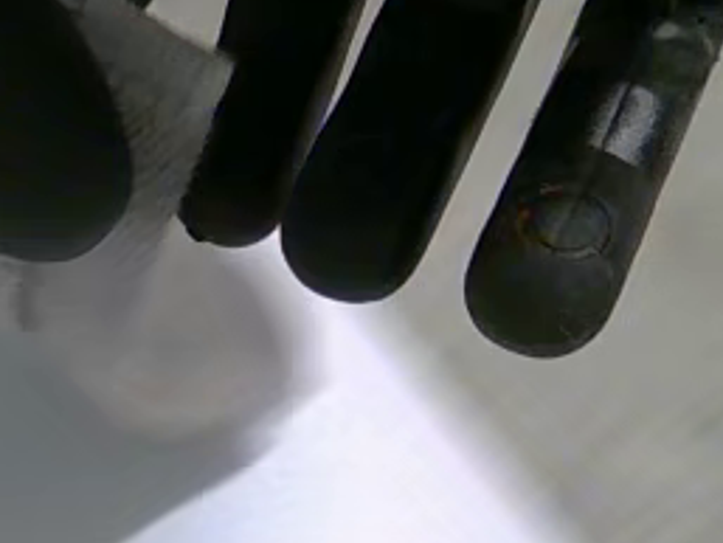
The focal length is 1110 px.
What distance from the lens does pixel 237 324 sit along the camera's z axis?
0.482 metres

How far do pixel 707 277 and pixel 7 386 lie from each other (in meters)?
0.380

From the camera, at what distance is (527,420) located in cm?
62.2

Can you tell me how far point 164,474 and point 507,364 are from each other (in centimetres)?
29.5

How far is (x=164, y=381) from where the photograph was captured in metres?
0.406

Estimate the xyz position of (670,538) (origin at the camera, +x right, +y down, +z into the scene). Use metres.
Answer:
(0.161, 0.142, 0.609)

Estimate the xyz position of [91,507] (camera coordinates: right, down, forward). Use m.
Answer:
(-0.082, 0.072, 0.326)

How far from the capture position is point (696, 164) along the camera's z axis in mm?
578

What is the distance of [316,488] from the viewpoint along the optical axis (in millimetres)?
443

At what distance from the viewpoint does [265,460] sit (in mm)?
428

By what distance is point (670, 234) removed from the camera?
58.7 cm

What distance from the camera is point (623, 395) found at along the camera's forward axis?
23.85 inches

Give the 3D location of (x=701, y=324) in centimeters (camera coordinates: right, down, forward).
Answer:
(16.9, 2.8, 58.9)

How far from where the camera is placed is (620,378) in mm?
605
